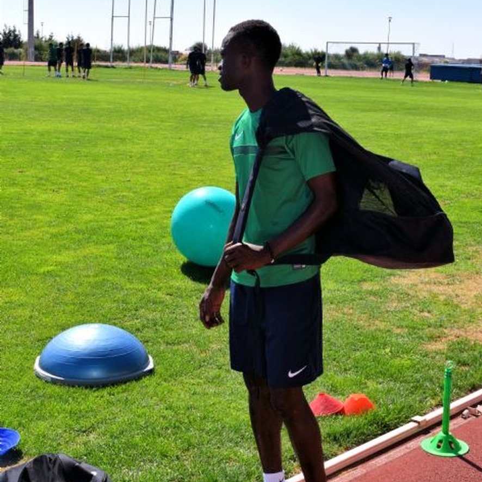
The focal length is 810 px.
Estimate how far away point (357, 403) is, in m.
5.23
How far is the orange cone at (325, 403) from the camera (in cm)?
520.7
